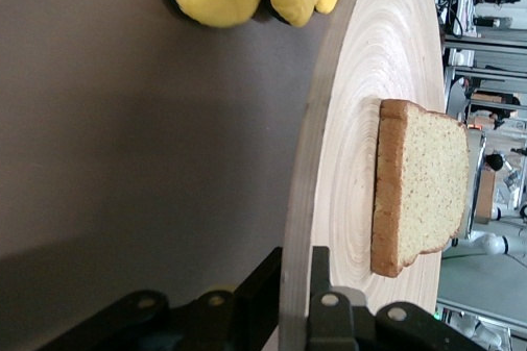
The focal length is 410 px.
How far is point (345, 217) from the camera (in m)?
0.216
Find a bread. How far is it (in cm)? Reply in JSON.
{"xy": [424, 151], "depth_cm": 26.7}
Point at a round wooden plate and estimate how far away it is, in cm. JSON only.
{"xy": [379, 52], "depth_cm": 23.6}
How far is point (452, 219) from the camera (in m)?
0.317
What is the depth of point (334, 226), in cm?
20.3
